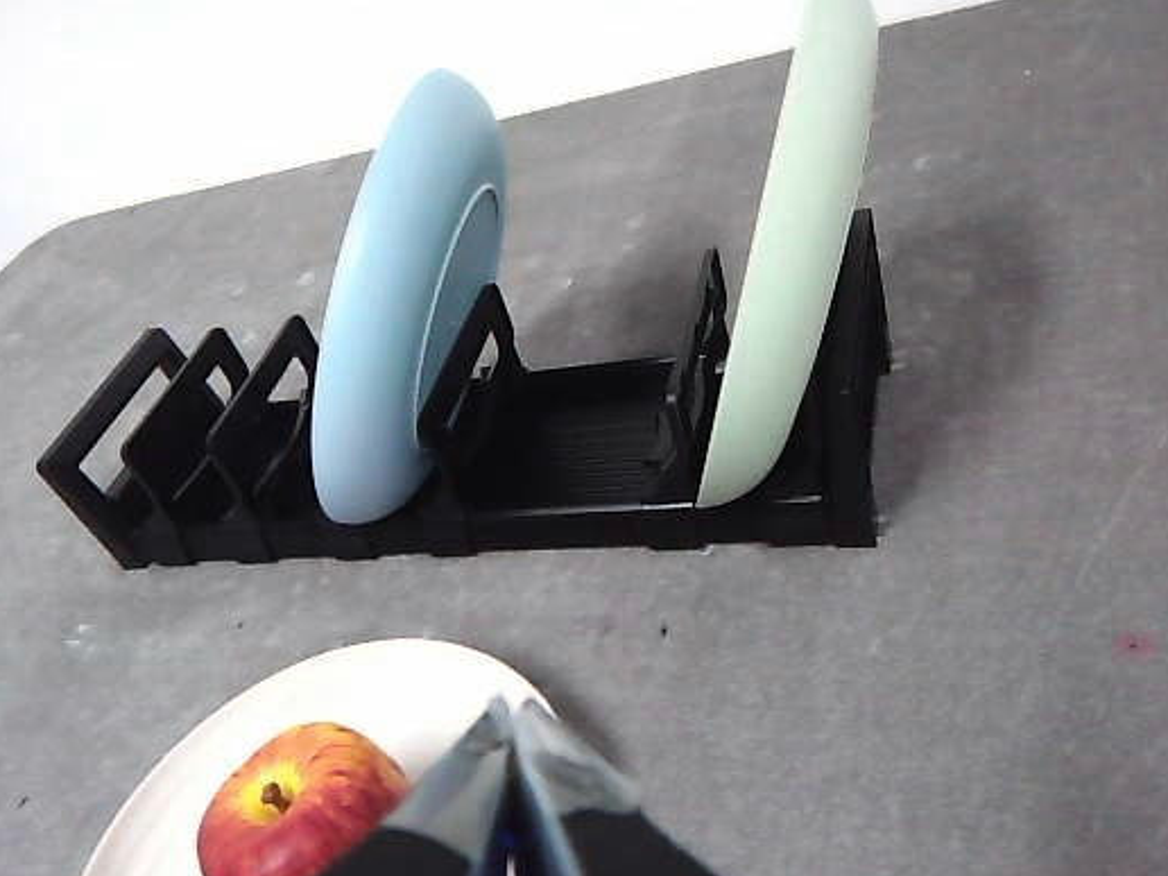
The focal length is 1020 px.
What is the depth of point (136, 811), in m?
0.40
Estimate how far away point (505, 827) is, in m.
0.11
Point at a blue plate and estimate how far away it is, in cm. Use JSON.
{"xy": [404, 288], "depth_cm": 36.8}
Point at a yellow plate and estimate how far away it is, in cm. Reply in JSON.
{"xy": [173, 804], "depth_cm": 40.7}
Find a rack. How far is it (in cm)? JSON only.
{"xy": [521, 458], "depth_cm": 50.6}
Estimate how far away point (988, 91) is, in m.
0.60
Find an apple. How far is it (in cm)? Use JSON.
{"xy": [295, 816], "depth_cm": 31.4}
